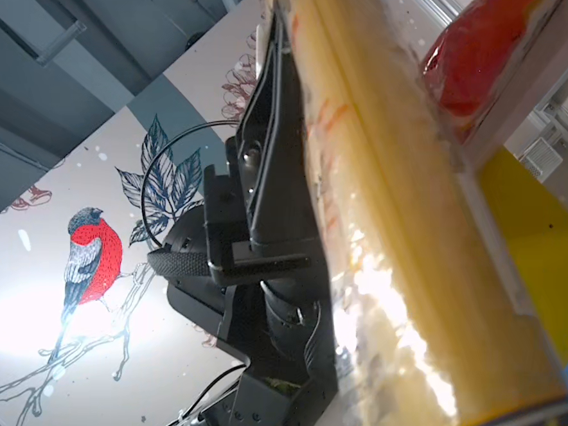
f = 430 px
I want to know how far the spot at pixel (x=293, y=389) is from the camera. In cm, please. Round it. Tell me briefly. Maybe 27 cm.
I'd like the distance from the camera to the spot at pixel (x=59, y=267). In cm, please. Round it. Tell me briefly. 85 cm.
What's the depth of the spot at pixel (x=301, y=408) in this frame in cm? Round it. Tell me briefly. About 28 cm from the camera.
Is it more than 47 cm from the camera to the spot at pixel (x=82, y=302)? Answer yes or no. yes
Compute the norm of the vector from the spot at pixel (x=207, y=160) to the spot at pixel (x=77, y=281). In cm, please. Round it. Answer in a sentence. I'd say 29 cm.
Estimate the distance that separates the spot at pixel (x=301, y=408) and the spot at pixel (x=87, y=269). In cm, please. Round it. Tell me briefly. Just about 66 cm.
